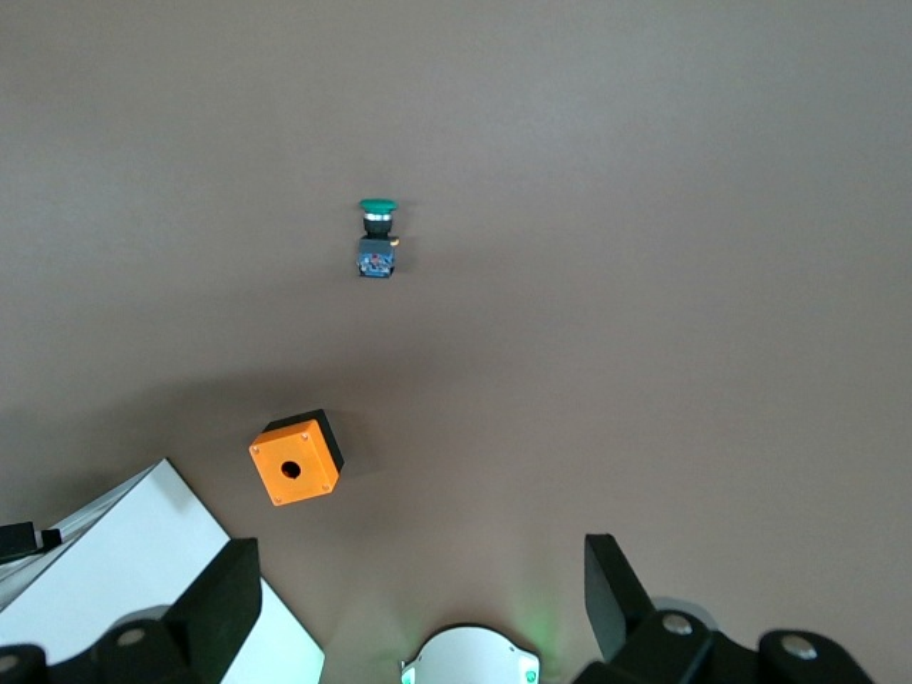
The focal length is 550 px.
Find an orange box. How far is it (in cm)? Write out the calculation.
Position in the image: (295, 455)
Edges: (260, 472), (336, 444)
Size in the image = √((336 - 260)² + (472 - 444)²) = 81 px
Real size ≈ 8.8 cm
Distance from the camera = focal length × real size / size in the image = 550 × 8.8 / 81 = 59.8 cm
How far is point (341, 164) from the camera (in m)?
0.574
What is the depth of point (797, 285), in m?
0.598
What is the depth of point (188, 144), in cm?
57.1
